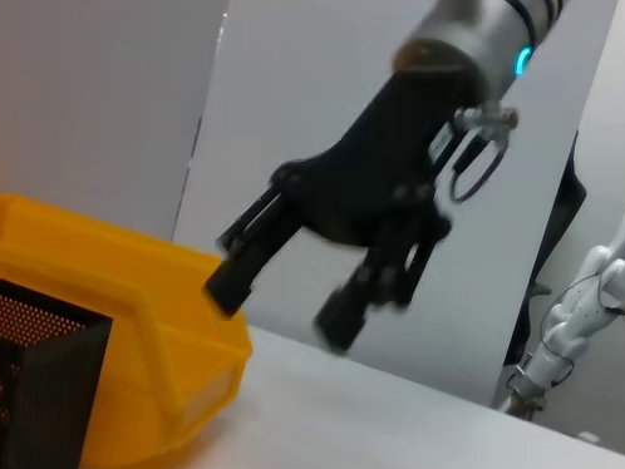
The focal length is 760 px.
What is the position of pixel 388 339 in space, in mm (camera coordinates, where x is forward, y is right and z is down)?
(869, 87, 120)

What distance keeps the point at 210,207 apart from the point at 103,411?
45.4 centimetres

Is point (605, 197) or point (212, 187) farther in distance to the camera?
point (605, 197)

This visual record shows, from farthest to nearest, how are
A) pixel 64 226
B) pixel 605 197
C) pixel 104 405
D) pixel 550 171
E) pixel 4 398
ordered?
pixel 605 197, pixel 550 171, pixel 64 226, pixel 104 405, pixel 4 398

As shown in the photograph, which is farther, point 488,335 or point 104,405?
point 488,335

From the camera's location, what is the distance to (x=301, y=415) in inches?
25.25

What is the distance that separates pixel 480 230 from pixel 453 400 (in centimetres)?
18.8

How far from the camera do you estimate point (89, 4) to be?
0.62m

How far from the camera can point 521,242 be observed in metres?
0.83

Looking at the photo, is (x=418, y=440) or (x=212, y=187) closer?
(x=418, y=440)

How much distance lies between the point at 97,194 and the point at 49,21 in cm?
18.4

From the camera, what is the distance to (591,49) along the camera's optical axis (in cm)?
79.6

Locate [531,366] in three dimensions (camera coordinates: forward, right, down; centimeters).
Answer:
(206.7, 59.5, 36.1)

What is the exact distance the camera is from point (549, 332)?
2023 mm

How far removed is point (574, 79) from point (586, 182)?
1860mm

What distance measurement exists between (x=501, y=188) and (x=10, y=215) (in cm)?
49.7

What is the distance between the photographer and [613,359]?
8.540ft

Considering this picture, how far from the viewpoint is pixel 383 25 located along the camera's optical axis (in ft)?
2.73

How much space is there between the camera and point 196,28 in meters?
0.80

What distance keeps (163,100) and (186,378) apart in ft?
1.12

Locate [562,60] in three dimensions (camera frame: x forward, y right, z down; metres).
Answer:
(0.803, 0.263, -0.183)

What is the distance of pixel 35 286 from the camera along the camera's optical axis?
0.45 m

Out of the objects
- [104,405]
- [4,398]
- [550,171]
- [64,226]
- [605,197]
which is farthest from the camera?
[605,197]
